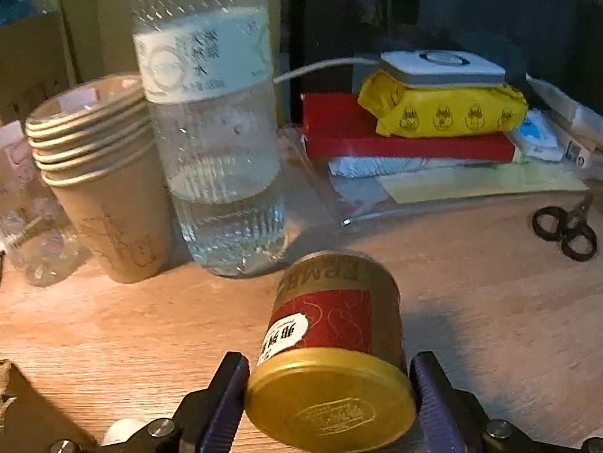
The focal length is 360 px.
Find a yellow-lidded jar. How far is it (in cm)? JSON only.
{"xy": [329, 386], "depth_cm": 9.5}
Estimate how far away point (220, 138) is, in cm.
14.6
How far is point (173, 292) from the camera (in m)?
0.197
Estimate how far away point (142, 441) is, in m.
0.068
